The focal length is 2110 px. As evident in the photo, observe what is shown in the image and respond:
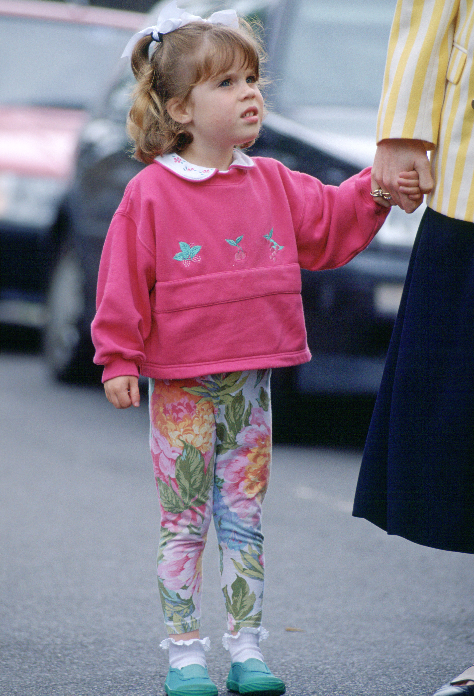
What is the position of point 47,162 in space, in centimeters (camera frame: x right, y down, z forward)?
(-126, -124, 1407)

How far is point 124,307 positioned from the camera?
4383mm

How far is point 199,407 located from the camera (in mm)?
4566

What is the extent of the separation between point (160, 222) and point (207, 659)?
1.20 m

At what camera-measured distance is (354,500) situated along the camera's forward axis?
4297mm

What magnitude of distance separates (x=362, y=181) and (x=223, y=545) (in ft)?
2.84

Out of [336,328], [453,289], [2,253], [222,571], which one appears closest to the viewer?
[453,289]

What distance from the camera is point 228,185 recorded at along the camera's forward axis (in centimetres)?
453

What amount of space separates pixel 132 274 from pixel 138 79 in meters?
0.53

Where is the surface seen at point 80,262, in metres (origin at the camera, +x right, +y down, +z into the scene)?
(-0.86, -0.47, 11.55)

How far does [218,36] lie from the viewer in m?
4.49

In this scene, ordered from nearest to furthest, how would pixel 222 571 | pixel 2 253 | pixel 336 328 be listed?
1. pixel 222 571
2. pixel 336 328
3. pixel 2 253

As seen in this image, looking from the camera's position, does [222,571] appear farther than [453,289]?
Yes

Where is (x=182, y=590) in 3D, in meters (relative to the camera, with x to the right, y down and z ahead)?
(-0.12, 0.53, 4.61)

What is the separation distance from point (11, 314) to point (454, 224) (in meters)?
13.7

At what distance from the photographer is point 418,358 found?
405 centimetres

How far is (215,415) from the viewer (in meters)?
4.63

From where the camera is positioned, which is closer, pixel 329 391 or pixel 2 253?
pixel 329 391

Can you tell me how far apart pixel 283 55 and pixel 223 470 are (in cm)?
527

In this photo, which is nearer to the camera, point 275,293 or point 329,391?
point 275,293

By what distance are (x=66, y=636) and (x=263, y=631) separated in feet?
2.48

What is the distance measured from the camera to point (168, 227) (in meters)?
4.45

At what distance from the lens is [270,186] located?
467 cm
